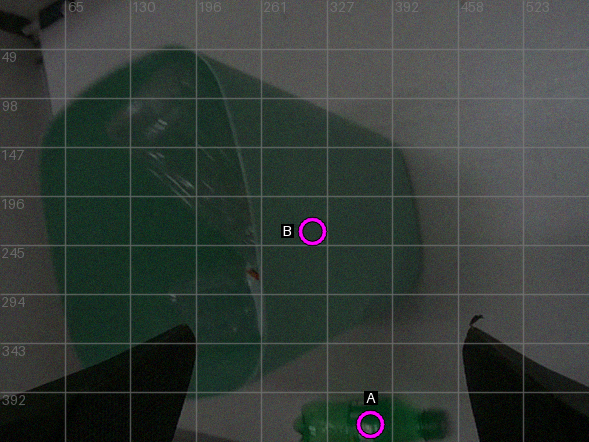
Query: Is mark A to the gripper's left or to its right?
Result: Pretty sure it's right.
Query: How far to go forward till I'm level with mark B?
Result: Around 5 in to go.
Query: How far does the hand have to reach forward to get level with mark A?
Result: 4 in forward.
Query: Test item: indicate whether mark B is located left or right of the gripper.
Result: Should be left.
